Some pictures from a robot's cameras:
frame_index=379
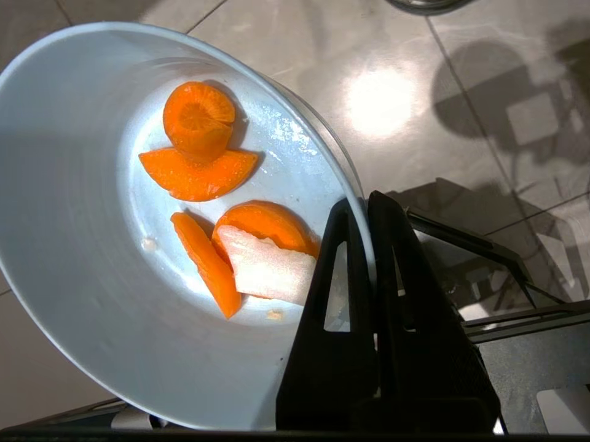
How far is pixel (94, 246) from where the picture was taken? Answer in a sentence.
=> Its depth is about 14.4cm.
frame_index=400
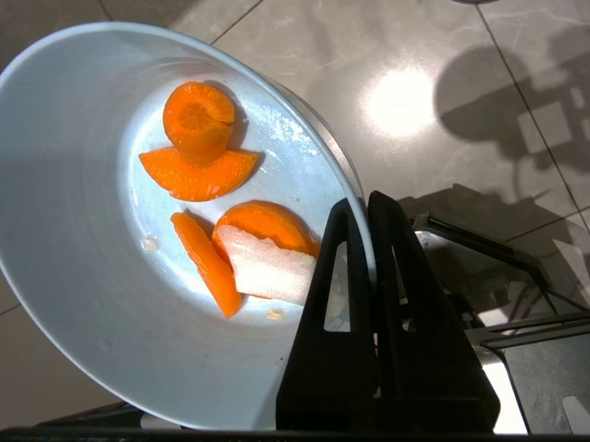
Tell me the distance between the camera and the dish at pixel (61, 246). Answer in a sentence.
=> The dish at pixel (61, 246) sits about 13.2cm away.
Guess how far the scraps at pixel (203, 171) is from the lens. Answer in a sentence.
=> I'd say 12.9cm.
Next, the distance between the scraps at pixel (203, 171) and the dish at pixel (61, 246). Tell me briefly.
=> 5.1cm
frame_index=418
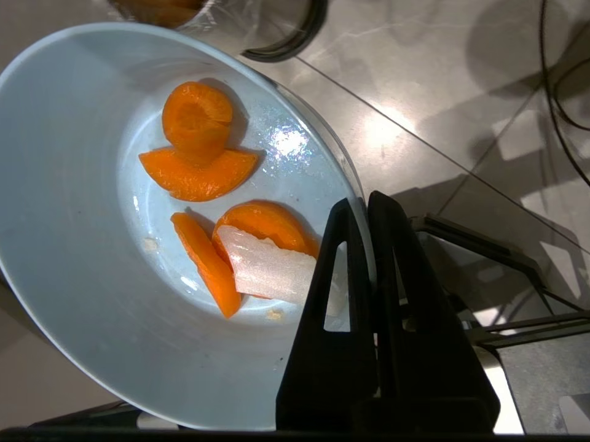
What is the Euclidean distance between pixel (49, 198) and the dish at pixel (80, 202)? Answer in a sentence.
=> It's about 1.0cm.
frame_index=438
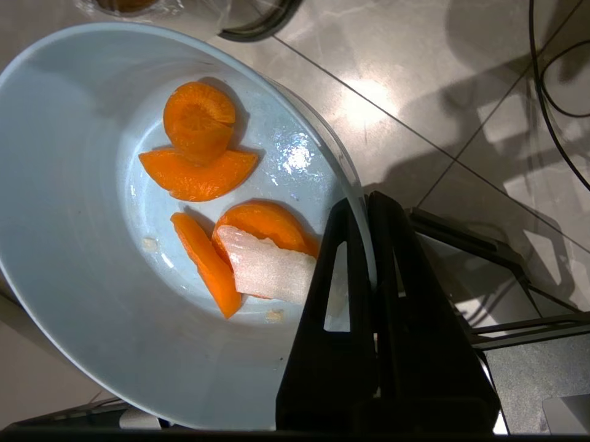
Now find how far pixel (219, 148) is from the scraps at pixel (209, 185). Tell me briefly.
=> Approximately 1.3cm.
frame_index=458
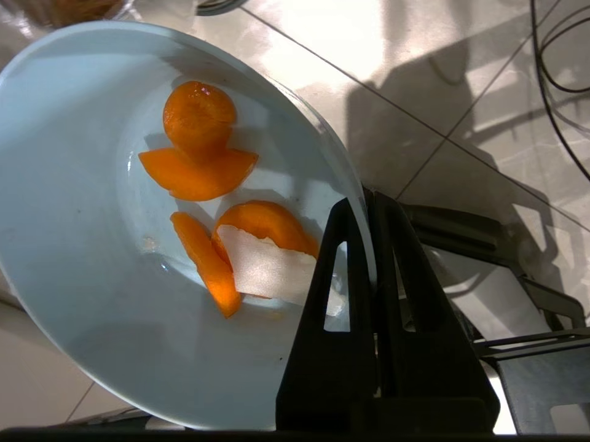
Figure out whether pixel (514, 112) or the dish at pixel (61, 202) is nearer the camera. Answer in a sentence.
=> The closer one is the dish at pixel (61, 202).
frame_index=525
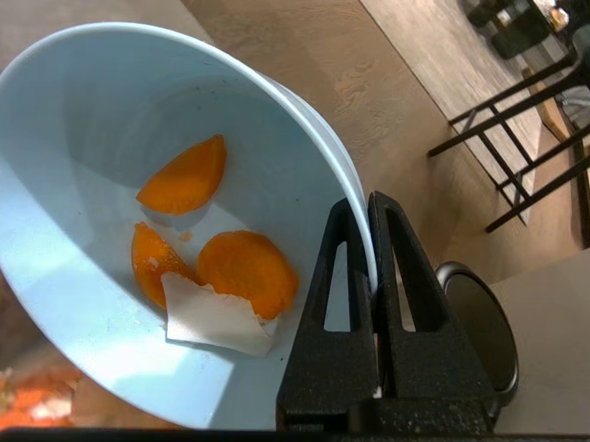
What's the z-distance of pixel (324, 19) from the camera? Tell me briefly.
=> Looks like 162.2cm.
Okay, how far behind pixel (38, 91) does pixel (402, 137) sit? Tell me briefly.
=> Around 145.0cm deeper.
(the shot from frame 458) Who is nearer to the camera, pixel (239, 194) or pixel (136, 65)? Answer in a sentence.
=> Pixel (136, 65) is in front.
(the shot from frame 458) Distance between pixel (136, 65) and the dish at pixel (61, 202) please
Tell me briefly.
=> Roughly 5.0cm in a straight line.
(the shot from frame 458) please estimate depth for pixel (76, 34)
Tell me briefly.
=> Around 8.9cm.
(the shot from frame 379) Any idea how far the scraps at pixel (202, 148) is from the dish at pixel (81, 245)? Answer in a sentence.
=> The distance is about 5.6cm.
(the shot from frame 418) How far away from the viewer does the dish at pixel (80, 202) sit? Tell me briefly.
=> Approximately 13.5cm.
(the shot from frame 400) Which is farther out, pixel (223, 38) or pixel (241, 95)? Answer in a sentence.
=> Pixel (223, 38), it's more distant.
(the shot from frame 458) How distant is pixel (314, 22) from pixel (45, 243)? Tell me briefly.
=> About 56.9cm, straight-line.
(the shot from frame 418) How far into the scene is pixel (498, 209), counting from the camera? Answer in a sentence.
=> The depth is 69.1cm.
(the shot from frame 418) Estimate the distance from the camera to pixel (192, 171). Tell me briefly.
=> Estimated at 12.9cm.
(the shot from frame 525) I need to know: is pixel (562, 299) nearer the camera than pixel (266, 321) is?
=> no
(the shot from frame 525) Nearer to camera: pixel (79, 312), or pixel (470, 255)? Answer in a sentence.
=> It looks like pixel (79, 312) is nearer.
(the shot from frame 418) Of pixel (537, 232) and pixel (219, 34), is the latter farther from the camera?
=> no
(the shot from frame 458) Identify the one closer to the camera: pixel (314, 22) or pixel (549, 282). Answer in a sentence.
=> Pixel (314, 22) is closer to the camera.
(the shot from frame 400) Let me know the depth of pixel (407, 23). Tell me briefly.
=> 65.4cm from the camera.
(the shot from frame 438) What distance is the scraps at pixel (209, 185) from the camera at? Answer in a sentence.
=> It's 13.0cm away.
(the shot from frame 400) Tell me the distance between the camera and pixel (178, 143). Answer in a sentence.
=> I'd estimate 12.2cm.
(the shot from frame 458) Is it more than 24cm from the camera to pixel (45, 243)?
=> no
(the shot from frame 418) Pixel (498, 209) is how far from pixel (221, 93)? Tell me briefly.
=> Estimated: 69.6cm.
